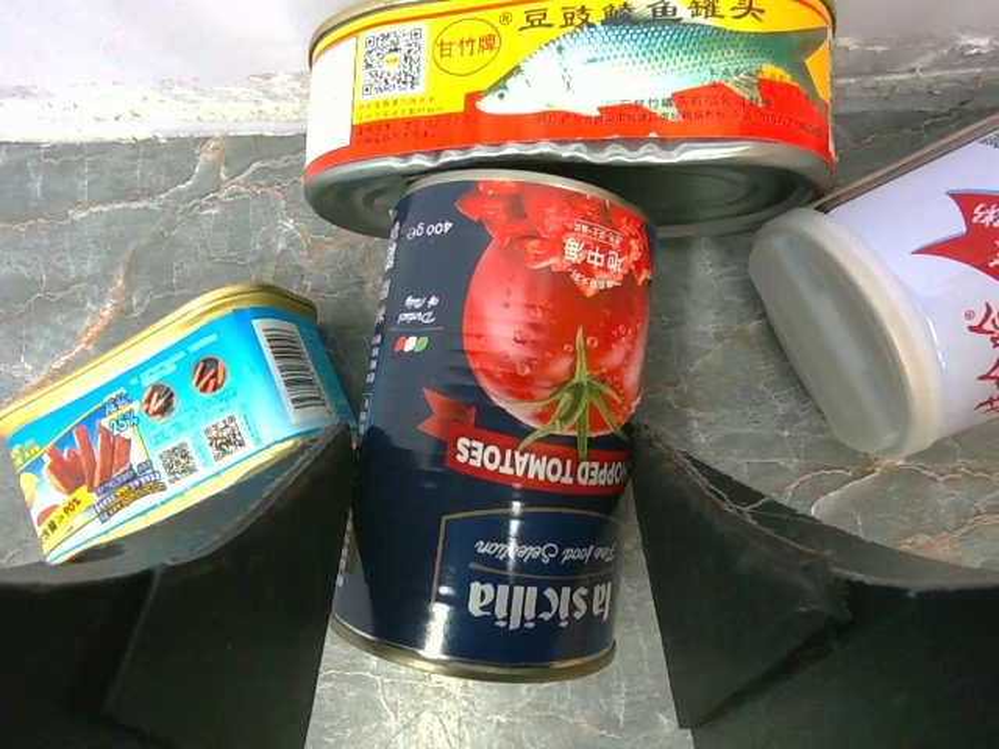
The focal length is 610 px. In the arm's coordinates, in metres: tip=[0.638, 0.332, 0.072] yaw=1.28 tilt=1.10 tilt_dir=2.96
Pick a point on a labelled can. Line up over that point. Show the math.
Labelled can: at (504, 386)
Going straight down, the gripper lands at: (491, 445)
Gap right in the picture ≈ 0.007 m
Gap up in the picture ≈ 0.011 m
Picture right, in the arm's axes = (cos(yaw), sin(yaw)) = (cos(1.28), sin(1.28)) = (0.287, 0.958)
Picture up, in the arm's axes = (-sin(yaw), cos(yaw)) = (-0.958, 0.287)
Move = gap right × picture right + gap up × picture up = 0.007 × (0.287, 0.958) + 0.011 × (-0.958, 0.287) = (-0.009, 0.010) m
Goal = tip + move = (0.638, 0.332) + (-0.009, 0.010) = (0.629, 0.342) m
Distance to move = √((-0.009)² + 0.010²) = 0.013 m
Lined up before moving (within 0.02 m)? 0.013 < 0.02, so yes
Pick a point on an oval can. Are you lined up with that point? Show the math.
Oval can: at (203, 398)
Going straight down, the gripper lands at: (491, 445)
Gap right in the picture ≈ -0.080 m
Gap up in the picture ≈ 0.014 m
Picture right, in the arm's axes = (cos(yaw), sin(yaw)) = (cos(1.28), sin(1.28)) = (0.287, 0.958)
Picture up, in the arm's axes = (-sin(yaw), cos(yaw)) = (-0.958, 0.287)
Move = gap right × picture right + gap up × picture up = -0.080 × (0.287, 0.958) + 0.014 × (-0.958, 0.287) = (-0.036, -0.073) m
Goal = tip + move = (0.638, 0.332) + (-0.036, -0.073) = (0.602, 0.259) m
Distance to move = √((-0.036)² + (-0.073)²) = 0.081 m
Lined up (within 0.02 m)? 0.081 ≥ 0.02, so no
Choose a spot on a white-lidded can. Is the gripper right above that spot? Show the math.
White-lidded can: at (876, 280)
Going straight down, the gripper lands at: (491, 445)
Gap right in the picture ≈ 0.085 m
Gap up in the picture ≈ 0.032 m
Picture right, in the arm's axes = (cos(yaw), sin(yaw)) = (cos(1.28), sin(1.28)) = (0.287, 0.958)
Picture up, in the arm's axes = (-sin(yaw), cos(yaw)) = (-0.958, 0.287)
Move = gap right × picture right + gap up × picture up = 0.085 × (0.287, 0.958) + 0.032 × (-0.958, 0.287) = (-0.006, 0.091) m
Goal = tip + move = (0.638, 0.332) + (-0.006, 0.091) = (0.632, 0.423) m
Distance to move = √((-0.006)² + 0.091²) = 0.091 m
Lined up (within 0.02 m)? 0.091 ≥ 0.02, so no
